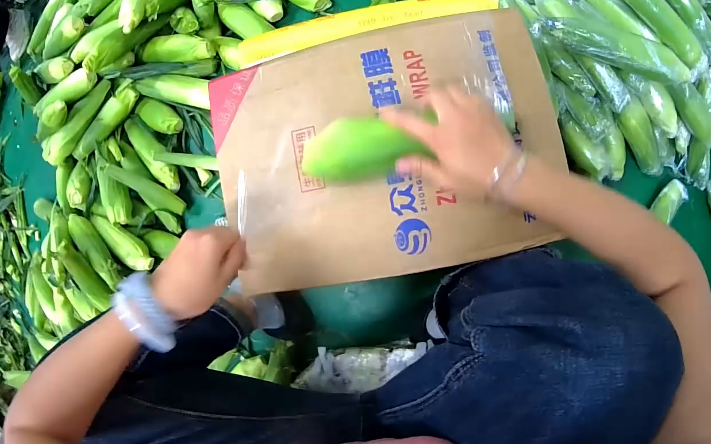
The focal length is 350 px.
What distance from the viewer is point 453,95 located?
329 millimetres

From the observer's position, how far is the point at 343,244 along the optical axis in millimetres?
407

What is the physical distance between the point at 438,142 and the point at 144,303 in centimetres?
29.7

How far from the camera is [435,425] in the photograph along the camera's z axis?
0.256 metres

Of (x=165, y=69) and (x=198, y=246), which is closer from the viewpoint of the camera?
(x=198, y=246)

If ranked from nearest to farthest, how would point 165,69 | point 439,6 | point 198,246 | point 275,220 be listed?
point 198,246, point 275,220, point 439,6, point 165,69

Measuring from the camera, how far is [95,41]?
465 mm

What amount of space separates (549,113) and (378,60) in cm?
21.8

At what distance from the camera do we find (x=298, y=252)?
0.413m

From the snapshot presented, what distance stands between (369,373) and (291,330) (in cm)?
16.9

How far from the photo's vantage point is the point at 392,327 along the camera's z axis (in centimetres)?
62.9

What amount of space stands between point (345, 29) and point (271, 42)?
11.5cm

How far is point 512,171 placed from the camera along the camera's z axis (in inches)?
11.37

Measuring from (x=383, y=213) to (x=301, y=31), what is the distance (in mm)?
301

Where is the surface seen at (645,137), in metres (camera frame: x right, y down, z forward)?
(0.491, -0.129, 0.431)

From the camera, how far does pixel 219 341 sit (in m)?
0.487

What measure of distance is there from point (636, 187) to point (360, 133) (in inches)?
22.36

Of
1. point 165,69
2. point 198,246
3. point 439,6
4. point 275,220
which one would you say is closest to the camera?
point 198,246

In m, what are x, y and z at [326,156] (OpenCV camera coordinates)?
(-0.030, -0.067, 0.360)

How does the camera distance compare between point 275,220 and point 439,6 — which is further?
point 439,6

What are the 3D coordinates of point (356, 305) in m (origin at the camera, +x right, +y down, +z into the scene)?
(0.003, 0.149, 0.621)

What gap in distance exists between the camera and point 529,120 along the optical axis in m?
0.365
